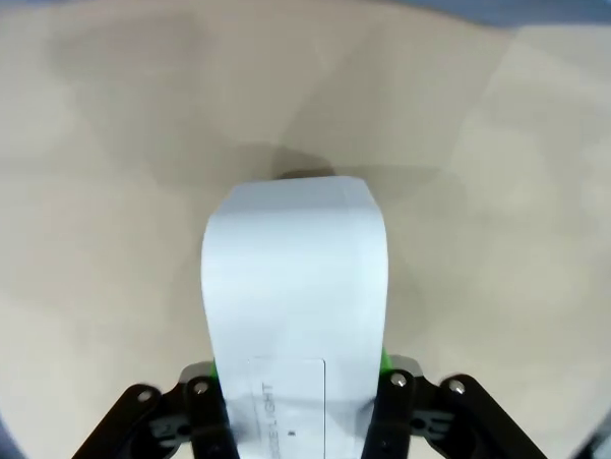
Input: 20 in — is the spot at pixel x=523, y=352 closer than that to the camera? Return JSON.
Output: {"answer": true}
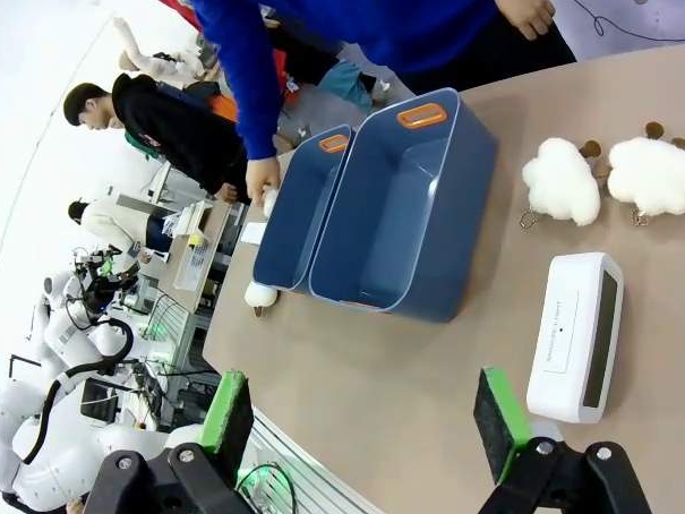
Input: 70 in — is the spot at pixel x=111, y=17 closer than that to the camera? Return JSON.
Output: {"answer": false}
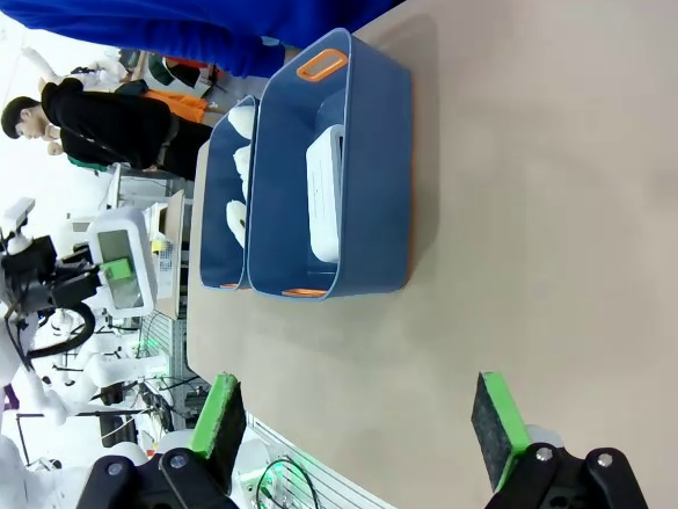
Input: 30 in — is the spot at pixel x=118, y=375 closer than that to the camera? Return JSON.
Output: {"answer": false}
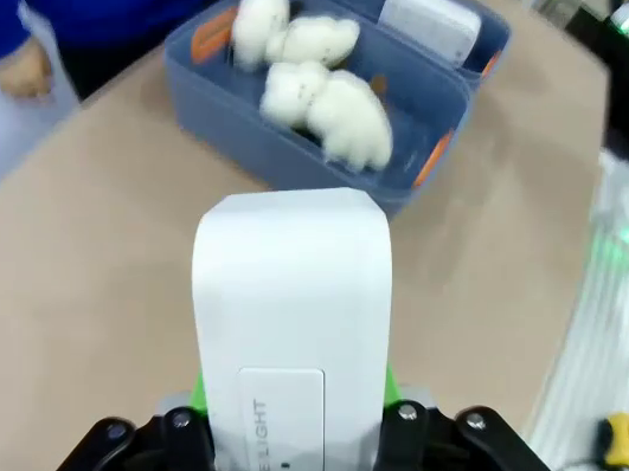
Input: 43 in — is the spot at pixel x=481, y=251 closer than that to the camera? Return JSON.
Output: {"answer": true}
